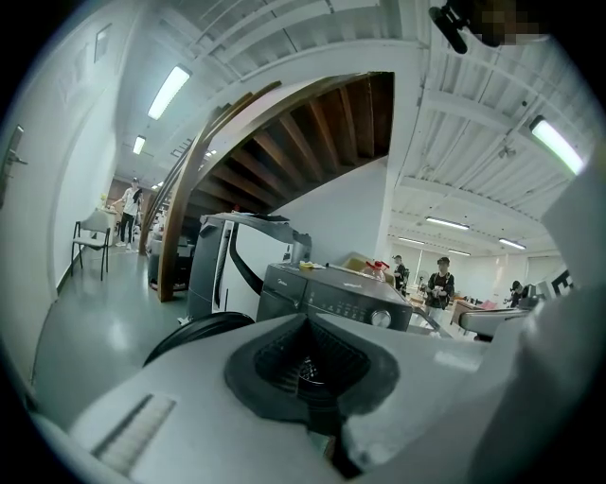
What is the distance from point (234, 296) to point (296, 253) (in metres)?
0.825

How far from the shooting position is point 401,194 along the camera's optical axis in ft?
7.891

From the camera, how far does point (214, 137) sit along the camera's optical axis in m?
1.218

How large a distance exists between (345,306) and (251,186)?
1672mm

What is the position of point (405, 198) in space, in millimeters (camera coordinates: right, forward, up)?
(2052, 2470, 915)

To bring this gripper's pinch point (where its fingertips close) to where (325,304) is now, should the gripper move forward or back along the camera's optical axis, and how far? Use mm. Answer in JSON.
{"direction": "forward", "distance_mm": 361}

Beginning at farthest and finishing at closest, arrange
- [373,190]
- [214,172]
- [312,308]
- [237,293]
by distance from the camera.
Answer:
[373,190] → [214,172] → [237,293] → [312,308]

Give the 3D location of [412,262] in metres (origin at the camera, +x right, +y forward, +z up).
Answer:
(3.592, 4.075, -0.640)

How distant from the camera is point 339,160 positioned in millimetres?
1710

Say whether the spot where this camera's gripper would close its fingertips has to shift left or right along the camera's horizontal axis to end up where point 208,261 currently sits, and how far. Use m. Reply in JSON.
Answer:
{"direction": "left", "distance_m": 0.635}

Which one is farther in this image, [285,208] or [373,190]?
[285,208]

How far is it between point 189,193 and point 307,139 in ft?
4.380

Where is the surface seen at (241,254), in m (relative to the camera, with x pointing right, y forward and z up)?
(-0.369, 0.808, -0.069)

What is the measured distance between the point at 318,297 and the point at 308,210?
163.1cm

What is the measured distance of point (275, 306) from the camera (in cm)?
55.3

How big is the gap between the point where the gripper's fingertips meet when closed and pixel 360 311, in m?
0.400

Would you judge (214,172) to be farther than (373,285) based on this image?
Yes

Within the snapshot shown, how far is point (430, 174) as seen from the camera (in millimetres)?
1691

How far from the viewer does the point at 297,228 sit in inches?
79.40

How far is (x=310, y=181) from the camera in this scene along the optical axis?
1969 mm

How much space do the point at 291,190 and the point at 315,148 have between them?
74.8 cm

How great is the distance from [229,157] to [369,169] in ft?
5.516

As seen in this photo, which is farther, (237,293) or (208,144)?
(208,144)

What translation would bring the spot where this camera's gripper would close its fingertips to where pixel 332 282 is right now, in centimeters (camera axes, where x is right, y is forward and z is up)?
(10.3, 42.5, -9.8)

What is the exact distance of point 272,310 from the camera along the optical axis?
1.832 feet

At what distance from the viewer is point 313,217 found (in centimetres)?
194.5

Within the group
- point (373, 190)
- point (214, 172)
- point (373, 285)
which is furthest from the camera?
point (373, 190)
